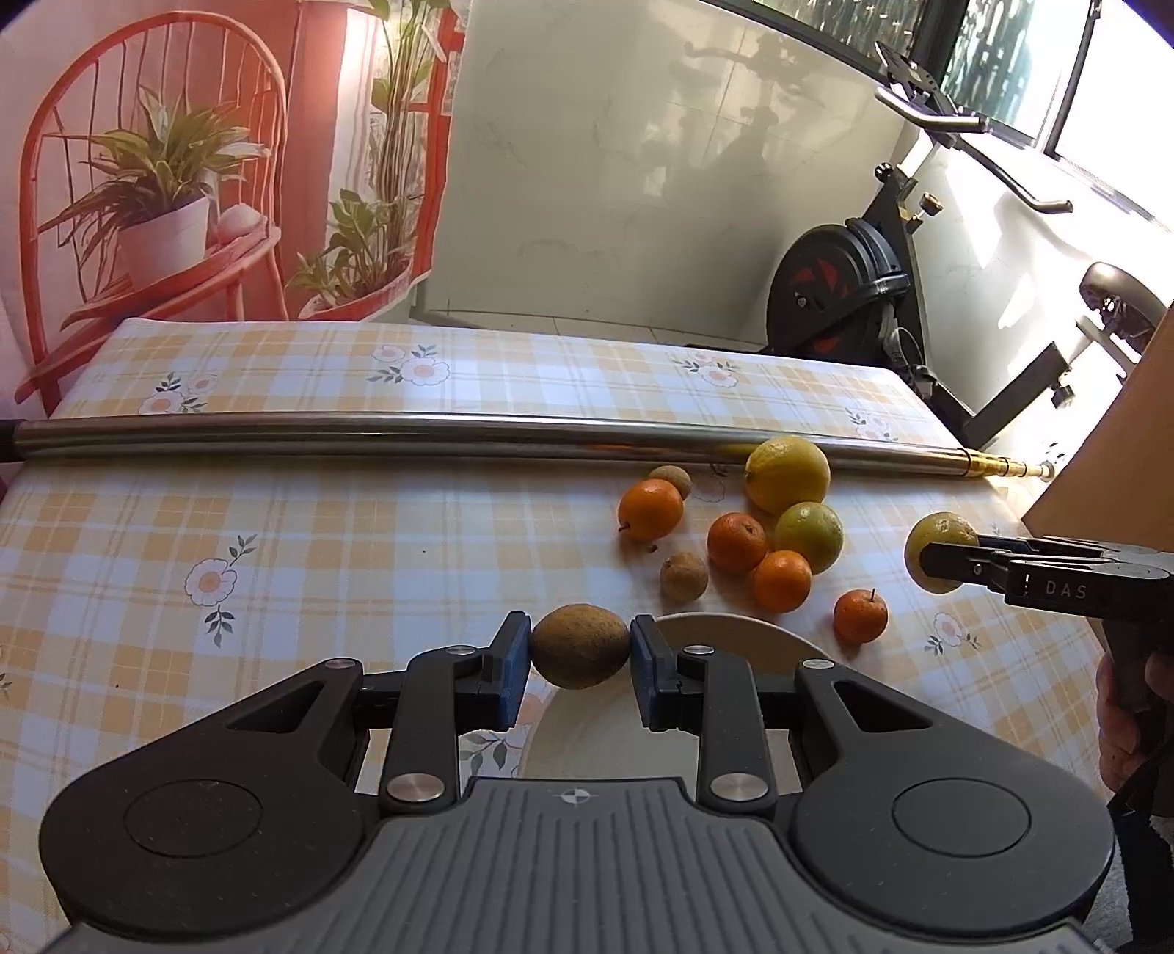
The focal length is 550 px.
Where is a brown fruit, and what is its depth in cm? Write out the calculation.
Location: (580, 641)
Opposite edges: (579, 604), (579, 688)
Span in the image = 688 - 604 = 84 px
True span ≈ 2.1 cm
Distance from the camera = focal length × true span / span in the image = 550 × 2.1 / 84 = 13.8 cm
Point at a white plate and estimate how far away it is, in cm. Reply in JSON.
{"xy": [588, 733], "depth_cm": 23.4}
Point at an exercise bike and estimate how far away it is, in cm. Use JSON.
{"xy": [845, 299], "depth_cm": 111.9}
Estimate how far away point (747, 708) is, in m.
0.080
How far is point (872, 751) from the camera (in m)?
0.062
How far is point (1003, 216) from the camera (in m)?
0.905
